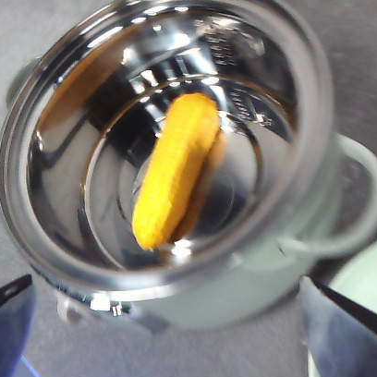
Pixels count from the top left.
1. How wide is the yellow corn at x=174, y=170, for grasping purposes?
Looks like 1.7 inches.
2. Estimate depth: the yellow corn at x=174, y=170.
12.3 inches from the camera.
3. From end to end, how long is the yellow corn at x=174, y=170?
5.1 inches, roughly.
